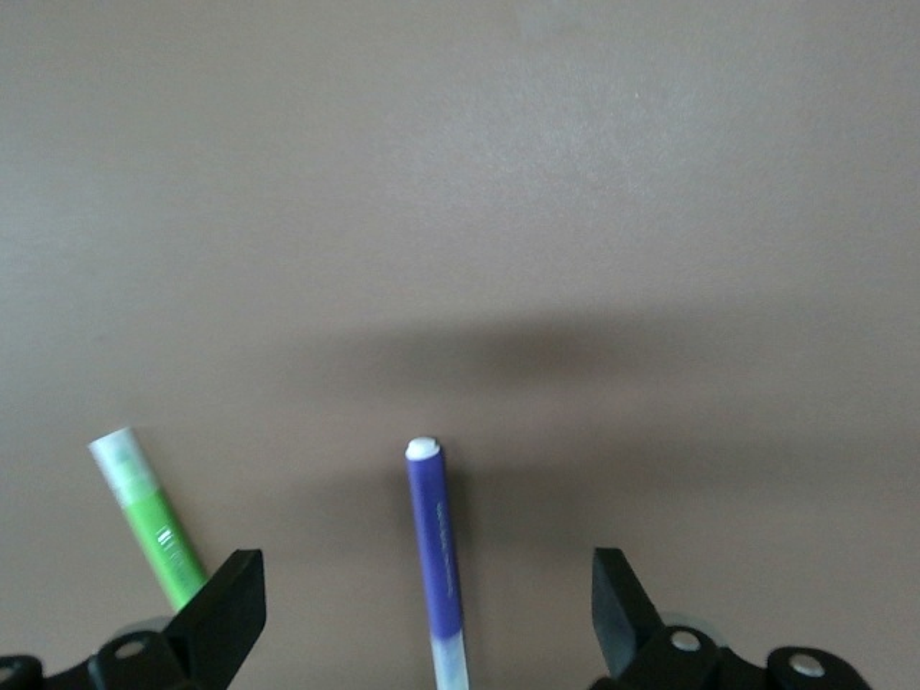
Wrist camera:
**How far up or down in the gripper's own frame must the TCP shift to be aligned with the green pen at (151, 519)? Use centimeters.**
down: 2.9 cm

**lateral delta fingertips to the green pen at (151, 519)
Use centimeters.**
left: 14.3 cm

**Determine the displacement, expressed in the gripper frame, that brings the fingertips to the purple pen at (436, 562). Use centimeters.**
left: 0.3 cm; down: 4.3 cm; forward: 8.8 cm

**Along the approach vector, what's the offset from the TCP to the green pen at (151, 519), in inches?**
4.1 in

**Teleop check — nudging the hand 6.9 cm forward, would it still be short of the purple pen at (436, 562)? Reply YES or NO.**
YES

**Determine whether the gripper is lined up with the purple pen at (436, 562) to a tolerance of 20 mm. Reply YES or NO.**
NO

